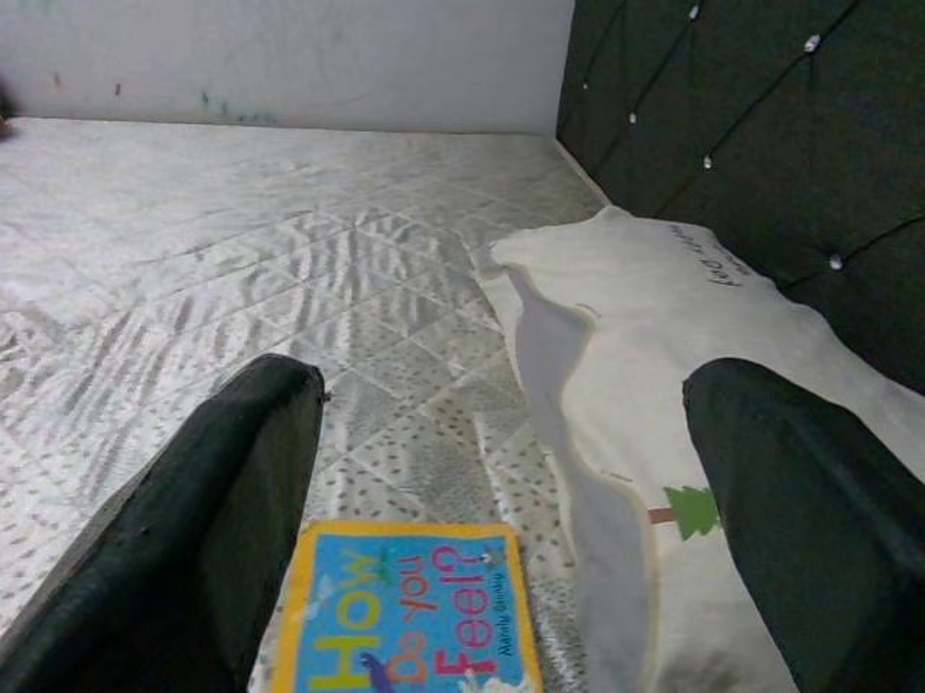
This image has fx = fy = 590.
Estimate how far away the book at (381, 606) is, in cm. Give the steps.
Actual size: about 18.9 cm
Edge pixels: (285, 606), (526, 606)
Size in pixels = 526 - 285 = 241 px
Distance = focal length * actual size / size in pixels = 590 * 18.9 / 241 = 46.3 cm
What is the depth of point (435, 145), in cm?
138.9
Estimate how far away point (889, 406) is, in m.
0.458
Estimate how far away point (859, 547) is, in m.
0.065
